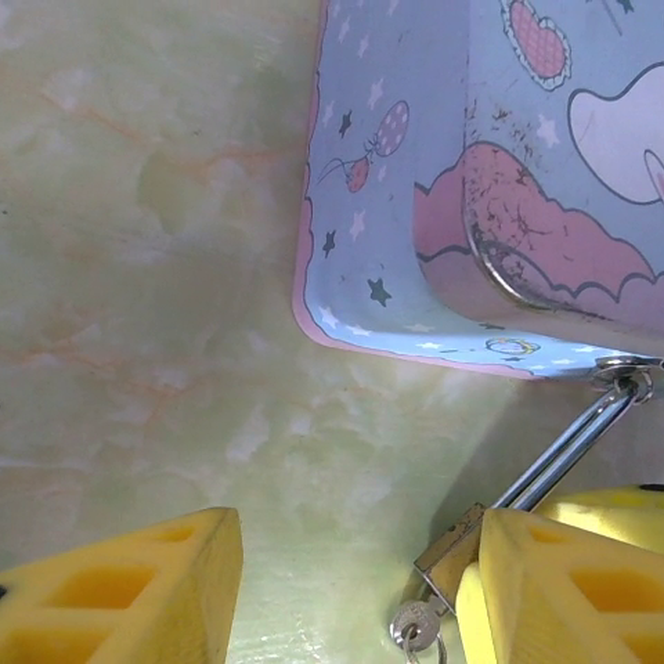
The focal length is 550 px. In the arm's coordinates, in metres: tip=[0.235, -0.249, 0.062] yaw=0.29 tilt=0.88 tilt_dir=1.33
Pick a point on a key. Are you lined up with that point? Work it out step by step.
Key: at (417, 634)
Where the gripper would land if it went straight down: (258, 484)
Gap right in the image ≈ 0.049 m
Gap up in the image ≈ -0.041 m
Image right, in the arm's axes = (cos(yaw), sin(yaw)) = (cos(0.29), sin(0.29)) = (0.958, 0.286)
Image up, in the arm's axes = (-sin(yaw), cos(yaw)) = (-0.286, 0.958)
Move = gap right × image right + gap up × image up = 0.049 × (0.958, 0.286) + (-0.041) × (-0.286, 0.958) = (0.059, -0.025) m
New position = tip + move = (0.235, -0.249) + (0.059, -0.025) = (0.294, -0.274) m
Distance to move = √(0.059² + (-0.025)²) = 0.064 m
Lined up (within 0.02 m)? 0.064 ≥ 0.02, so no
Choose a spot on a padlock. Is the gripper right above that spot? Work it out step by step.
Padlock: at (453, 549)
Where the gripper would land if it went straight down: (258, 484)
Gap right in the image ≈ 0.056 m
Gap up in the image ≈ -0.018 m
Image right, in the arm's axes = (cos(yaw), sin(yaw)) = (cos(0.29), sin(0.29)) = (0.958, 0.286)
Image up, in the arm's axes = (-sin(yaw), cos(yaw)) = (-0.286, 0.958)
Move = gap right × image right + gap up × image up = 0.056 × (0.958, 0.286) + (-0.018) × (-0.286, 0.958) = (0.059, -0.001) m
New position = tip + move = (0.235, -0.249) + (0.059, -0.001) = (0.294, -0.250) m
Distance to move = √(0.059² + (-0.001)²) = 0.059 m
Lined up (within 0.02 m)? 0.059 ≥ 0.02, so no
